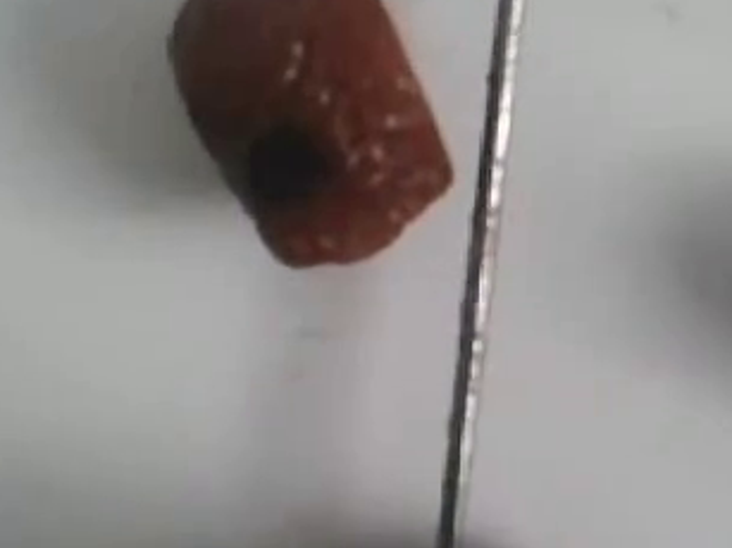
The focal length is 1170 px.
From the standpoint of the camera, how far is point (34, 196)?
0.401ft

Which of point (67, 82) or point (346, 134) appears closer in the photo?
point (346, 134)

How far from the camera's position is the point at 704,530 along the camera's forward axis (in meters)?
0.12

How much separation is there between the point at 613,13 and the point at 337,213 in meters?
0.04

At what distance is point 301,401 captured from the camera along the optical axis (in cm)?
12.2

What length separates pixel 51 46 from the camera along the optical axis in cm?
12.0

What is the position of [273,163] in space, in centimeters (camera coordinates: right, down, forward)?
(-0.8, -0.9, 10.1)

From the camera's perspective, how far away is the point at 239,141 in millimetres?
102

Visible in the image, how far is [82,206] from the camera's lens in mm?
122

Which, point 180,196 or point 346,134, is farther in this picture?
point 180,196

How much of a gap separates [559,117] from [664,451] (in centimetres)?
3.6

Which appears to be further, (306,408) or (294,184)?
(306,408)

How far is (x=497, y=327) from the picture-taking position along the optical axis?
0.12 meters

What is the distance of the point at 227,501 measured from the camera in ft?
0.41

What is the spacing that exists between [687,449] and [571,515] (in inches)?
0.55

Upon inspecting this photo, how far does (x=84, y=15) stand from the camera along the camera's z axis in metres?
0.12

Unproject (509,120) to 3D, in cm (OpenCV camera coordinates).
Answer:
(1.4, -1.5, 11.7)

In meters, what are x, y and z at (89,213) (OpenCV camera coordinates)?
(-0.028, -0.006, 0.122)

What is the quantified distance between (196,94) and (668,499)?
6.3cm

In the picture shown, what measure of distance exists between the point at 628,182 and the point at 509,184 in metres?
0.01

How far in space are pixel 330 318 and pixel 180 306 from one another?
0.051ft
